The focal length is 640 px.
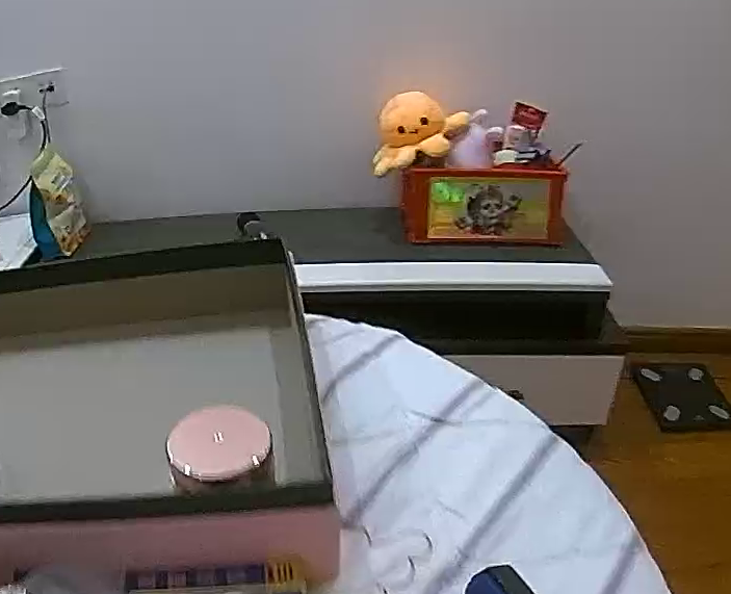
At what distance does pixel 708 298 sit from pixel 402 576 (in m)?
1.712

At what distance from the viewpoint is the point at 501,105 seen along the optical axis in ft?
4.593

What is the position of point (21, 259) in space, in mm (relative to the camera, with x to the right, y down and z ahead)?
(-707, -94, 1202)

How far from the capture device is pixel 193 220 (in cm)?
143.4

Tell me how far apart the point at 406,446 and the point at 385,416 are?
2.6 cm

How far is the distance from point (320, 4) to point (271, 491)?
124.6 centimetres

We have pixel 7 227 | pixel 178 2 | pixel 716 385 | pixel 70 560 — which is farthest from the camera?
pixel 716 385

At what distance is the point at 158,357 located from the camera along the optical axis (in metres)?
0.403

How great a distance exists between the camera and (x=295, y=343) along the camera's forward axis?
1.324ft

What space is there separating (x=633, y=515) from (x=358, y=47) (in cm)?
111.4

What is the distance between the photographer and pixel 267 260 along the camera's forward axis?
17.19 inches

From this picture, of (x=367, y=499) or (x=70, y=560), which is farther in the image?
(x=367, y=499)

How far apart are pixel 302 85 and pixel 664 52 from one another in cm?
87.4

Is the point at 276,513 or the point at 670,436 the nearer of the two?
the point at 276,513

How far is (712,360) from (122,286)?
1759 mm

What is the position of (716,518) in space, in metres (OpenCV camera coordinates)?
(0.793, 0.423, 1.184)

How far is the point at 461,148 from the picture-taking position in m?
1.244

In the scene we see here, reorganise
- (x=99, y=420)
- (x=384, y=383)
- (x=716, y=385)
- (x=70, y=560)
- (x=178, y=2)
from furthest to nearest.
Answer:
(x=716, y=385), (x=178, y=2), (x=384, y=383), (x=99, y=420), (x=70, y=560)

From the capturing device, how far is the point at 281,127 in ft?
4.558

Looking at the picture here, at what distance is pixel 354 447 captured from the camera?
334mm

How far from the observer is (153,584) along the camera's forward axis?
0.772 ft

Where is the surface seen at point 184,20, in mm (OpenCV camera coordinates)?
(-350, -606, 1256)

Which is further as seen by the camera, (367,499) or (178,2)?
(178,2)
